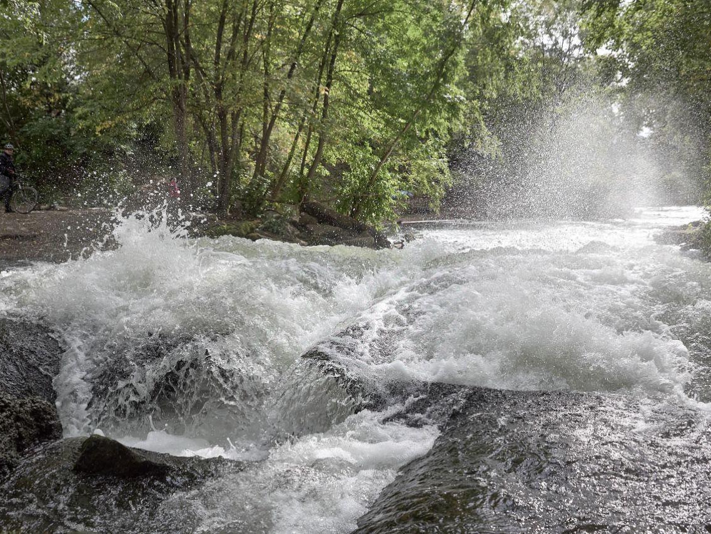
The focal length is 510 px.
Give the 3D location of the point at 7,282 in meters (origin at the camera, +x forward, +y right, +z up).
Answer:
(6.04, -4.08, -0.18)

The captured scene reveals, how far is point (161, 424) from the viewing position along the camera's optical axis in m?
4.18

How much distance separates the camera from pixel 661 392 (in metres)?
3.61

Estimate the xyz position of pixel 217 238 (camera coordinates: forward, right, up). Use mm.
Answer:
(9482, -2550, 532)

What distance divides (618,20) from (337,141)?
6521mm

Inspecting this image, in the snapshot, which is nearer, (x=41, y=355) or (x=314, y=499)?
(x=314, y=499)

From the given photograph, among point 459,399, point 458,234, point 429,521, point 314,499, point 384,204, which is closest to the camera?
point 429,521

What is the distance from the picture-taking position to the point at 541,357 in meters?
4.13

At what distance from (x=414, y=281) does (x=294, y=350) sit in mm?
2329

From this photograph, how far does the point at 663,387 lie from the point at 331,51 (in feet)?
33.8

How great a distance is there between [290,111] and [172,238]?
14.4 ft

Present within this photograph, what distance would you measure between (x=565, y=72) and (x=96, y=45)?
24093 mm

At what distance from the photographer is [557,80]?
27.7 m

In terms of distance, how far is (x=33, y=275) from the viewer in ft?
20.5

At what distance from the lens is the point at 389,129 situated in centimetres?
1205

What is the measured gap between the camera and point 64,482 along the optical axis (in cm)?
306

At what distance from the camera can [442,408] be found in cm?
357

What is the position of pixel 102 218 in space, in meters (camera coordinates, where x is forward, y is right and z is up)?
(12.93, -6.37, 1.21)

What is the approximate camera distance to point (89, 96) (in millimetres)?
12904

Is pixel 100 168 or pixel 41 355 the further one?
pixel 100 168

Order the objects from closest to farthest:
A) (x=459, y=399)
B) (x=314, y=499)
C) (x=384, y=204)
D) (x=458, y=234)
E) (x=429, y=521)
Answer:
1. (x=429, y=521)
2. (x=314, y=499)
3. (x=459, y=399)
4. (x=384, y=204)
5. (x=458, y=234)

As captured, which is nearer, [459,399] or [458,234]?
[459,399]

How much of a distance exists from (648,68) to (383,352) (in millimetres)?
11950
